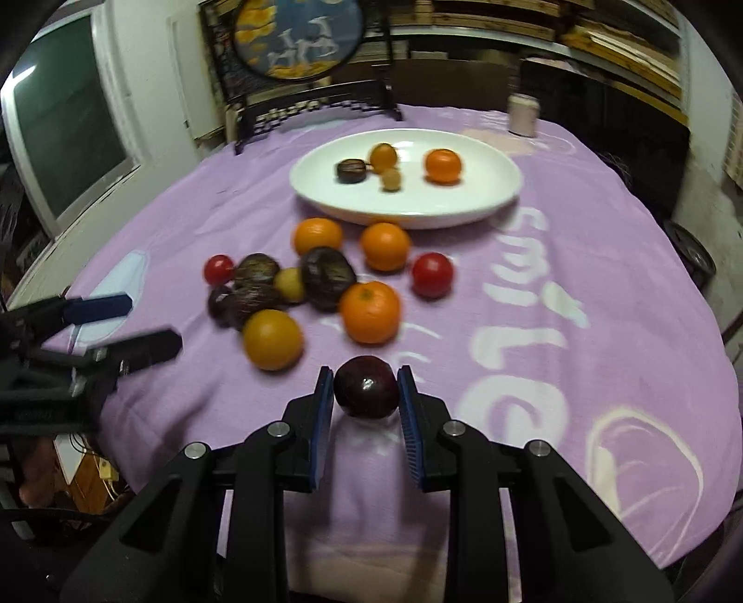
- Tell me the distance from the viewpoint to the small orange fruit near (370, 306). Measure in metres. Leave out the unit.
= 0.162
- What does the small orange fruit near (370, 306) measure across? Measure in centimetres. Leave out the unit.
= 3.6
